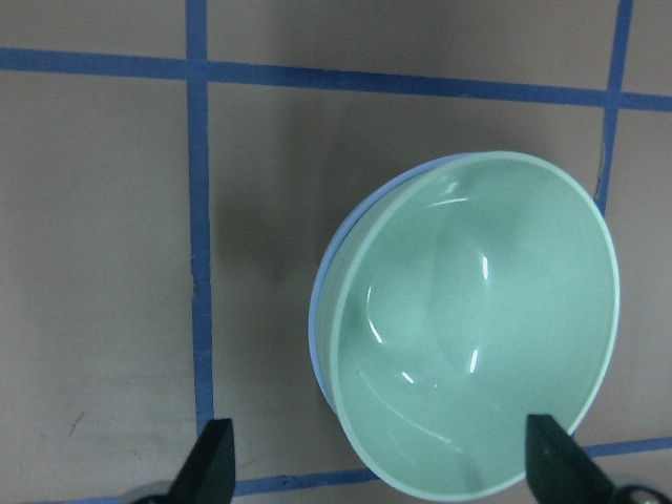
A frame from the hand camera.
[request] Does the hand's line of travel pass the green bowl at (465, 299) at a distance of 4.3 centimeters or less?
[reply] no
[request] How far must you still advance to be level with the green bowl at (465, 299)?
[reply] around 12.3 centimeters
